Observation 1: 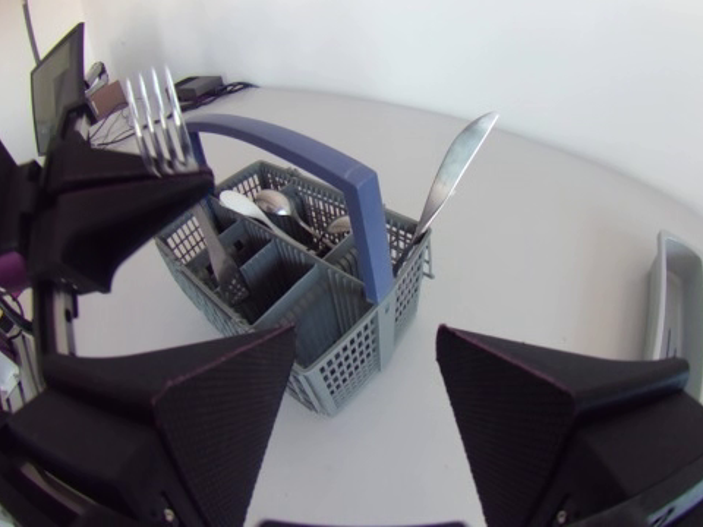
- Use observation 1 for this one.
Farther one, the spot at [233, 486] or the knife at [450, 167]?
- the knife at [450, 167]
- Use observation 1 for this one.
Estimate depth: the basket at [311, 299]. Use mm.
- 259 mm
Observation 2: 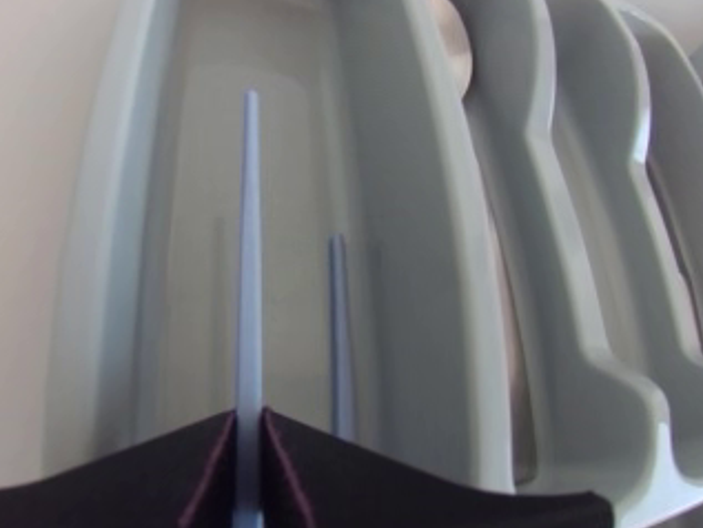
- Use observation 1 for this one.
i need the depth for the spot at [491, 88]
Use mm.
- 565 mm
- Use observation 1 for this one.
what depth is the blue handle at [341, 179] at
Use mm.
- 159 mm
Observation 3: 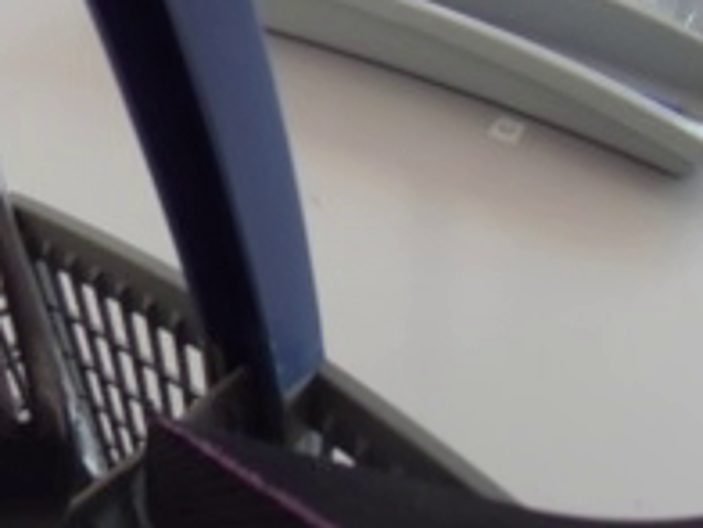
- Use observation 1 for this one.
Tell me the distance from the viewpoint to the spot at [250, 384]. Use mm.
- 78 mm
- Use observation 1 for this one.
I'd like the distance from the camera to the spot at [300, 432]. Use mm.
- 270 mm
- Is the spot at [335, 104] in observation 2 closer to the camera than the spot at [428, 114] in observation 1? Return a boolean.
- true
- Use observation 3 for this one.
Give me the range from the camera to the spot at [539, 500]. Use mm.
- 241 mm
